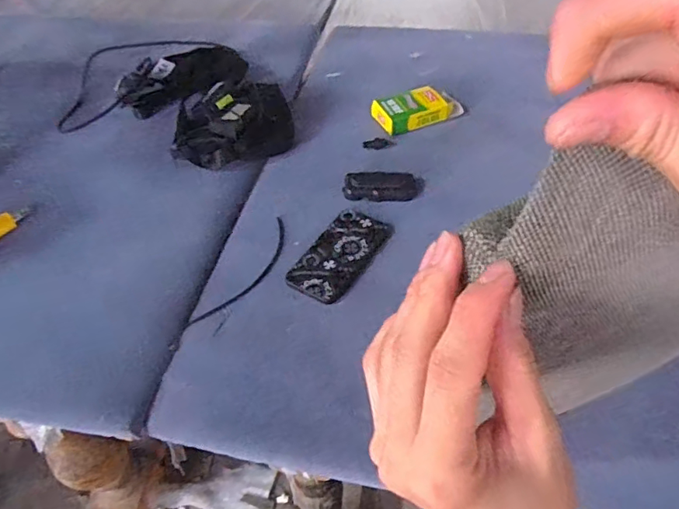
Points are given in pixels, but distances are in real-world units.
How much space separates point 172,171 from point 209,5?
1.04 meters

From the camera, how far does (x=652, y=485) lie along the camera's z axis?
54.6cm

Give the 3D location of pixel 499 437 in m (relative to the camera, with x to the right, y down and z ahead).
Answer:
(0.067, 0.077, 0.218)

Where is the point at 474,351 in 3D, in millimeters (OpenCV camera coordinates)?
(51, 37, 195)

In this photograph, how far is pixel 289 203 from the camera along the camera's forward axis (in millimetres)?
796

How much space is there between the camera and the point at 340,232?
73.7 centimetres

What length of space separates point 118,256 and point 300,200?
0.28 m

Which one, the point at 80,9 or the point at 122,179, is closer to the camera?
the point at 122,179

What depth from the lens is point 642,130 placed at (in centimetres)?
15.7

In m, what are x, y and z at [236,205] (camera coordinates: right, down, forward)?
(-0.158, -0.075, 0.797)

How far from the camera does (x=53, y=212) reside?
80.1 centimetres

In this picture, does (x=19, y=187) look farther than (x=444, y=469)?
Yes

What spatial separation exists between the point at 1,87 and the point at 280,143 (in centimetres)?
60.8

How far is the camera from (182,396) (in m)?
0.61

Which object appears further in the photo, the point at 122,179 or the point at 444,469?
the point at 122,179

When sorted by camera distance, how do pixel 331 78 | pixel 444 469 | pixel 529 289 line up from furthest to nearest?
pixel 331 78
pixel 529 289
pixel 444 469

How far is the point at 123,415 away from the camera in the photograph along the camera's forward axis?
57.6 centimetres

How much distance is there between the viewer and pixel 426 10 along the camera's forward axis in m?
1.47

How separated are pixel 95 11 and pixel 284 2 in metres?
0.57

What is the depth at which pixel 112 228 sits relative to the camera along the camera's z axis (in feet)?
2.57

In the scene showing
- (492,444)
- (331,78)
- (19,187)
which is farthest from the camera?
(331,78)

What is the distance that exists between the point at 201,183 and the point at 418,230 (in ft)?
1.15

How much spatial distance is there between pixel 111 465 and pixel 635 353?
0.97m
